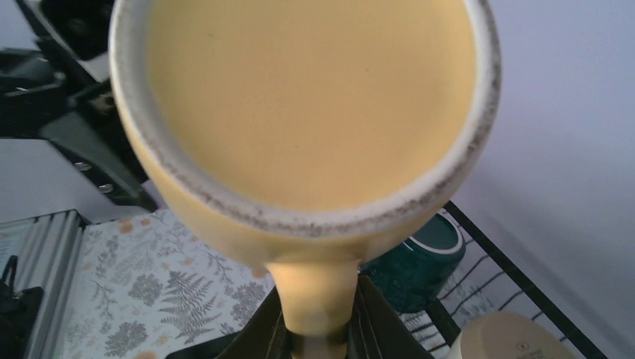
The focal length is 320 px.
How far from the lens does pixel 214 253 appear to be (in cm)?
65.3

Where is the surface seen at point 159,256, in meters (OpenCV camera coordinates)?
(-0.321, 0.149, 0.646)

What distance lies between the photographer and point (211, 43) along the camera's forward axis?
0.191 ft

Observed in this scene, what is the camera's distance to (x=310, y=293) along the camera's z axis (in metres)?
0.06

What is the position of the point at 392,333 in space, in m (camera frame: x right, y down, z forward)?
(0.014, 0.029, 0.061)

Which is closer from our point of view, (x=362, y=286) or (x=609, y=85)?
(x=362, y=286)

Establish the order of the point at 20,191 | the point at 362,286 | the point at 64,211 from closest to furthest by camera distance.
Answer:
the point at 362,286 < the point at 20,191 < the point at 64,211

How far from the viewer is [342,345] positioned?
7.8cm

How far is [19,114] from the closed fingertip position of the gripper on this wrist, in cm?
19.9

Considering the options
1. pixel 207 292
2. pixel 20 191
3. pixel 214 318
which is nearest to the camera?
pixel 214 318

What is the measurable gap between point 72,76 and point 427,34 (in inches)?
8.27

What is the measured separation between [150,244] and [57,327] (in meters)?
0.20

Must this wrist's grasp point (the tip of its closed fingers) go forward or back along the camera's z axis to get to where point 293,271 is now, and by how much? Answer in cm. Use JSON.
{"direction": "back", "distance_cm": 3.6}

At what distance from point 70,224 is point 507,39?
898 millimetres

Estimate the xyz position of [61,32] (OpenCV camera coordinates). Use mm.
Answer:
(-141, -82, 174)

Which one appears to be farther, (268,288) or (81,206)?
(81,206)

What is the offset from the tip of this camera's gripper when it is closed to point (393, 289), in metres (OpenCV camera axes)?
(0.072, 0.073, 0.224)

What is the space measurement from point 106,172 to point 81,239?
65.1cm

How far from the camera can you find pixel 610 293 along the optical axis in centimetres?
37.8

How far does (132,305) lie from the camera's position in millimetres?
563

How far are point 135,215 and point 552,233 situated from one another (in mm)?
815

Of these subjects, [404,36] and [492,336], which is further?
[492,336]

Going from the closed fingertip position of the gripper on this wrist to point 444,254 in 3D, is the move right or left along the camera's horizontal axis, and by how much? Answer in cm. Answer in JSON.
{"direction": "right", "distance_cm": 11.3}

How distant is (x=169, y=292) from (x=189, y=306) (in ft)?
0.17

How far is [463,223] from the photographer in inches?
15.66

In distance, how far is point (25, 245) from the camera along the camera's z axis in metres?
0.66

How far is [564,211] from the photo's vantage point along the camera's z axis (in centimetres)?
41.2
